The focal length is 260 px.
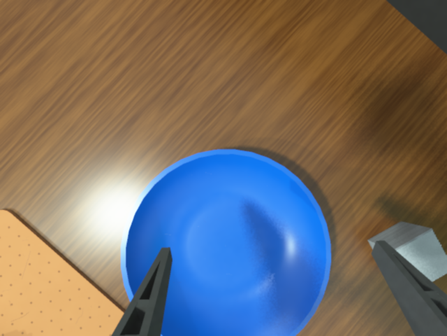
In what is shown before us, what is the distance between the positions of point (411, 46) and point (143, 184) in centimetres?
22.6

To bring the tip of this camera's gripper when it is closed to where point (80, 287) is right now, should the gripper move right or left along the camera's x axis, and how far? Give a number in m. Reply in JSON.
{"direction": "left", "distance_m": 0.118}

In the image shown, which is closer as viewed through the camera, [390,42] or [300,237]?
[300,237]

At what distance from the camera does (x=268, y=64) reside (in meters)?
0.19

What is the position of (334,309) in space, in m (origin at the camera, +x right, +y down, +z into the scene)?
(0.080, 0.102, 0.186)

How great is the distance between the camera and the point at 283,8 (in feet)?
0.64

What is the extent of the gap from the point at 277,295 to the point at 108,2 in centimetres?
24.2

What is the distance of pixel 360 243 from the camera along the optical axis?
18.8 cm

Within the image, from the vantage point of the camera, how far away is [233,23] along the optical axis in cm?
19.3

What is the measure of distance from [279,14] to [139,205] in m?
0.17

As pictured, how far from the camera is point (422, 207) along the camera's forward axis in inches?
7.50

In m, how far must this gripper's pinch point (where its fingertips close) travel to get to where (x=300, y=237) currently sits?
0.08

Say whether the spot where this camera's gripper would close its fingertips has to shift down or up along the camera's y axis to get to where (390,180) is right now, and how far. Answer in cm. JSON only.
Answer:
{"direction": "up", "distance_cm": 2.3}

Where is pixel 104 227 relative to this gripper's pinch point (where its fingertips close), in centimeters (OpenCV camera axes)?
(-10.4, 1.0, 8.2)

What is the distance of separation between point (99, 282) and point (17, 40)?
18.4 centimetres

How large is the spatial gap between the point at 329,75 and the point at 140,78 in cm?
14.0

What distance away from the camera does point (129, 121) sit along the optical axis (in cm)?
18.8

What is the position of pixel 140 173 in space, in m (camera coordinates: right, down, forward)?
(-0.060, 0.004, 0.186)

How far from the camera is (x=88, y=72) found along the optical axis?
0.19 m

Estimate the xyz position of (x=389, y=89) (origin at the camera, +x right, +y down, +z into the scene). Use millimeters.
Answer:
(125, -58, 194)

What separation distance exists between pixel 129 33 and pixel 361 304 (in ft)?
0.85

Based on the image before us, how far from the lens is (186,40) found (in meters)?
0.19

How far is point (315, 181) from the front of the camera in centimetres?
18.9
